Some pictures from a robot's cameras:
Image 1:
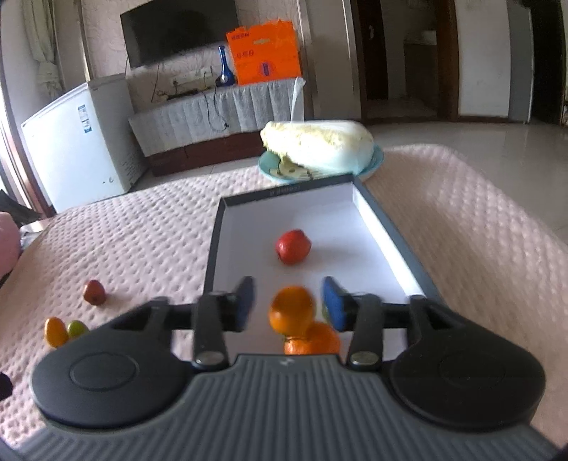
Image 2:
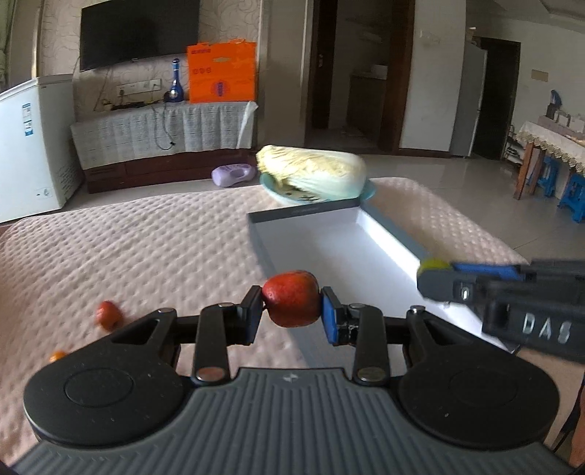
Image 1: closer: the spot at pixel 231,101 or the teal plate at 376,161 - the teal plate at 376,161
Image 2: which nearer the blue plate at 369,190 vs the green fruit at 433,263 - the green fruit
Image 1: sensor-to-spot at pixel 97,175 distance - 150.4 cm
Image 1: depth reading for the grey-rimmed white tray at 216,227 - 28.6 cm
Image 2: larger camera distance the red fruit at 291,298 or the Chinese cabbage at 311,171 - the Chinese cabbage
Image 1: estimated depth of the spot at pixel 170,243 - 33.7 cm
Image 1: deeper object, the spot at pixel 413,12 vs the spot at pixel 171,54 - the spot at pixel 413,12
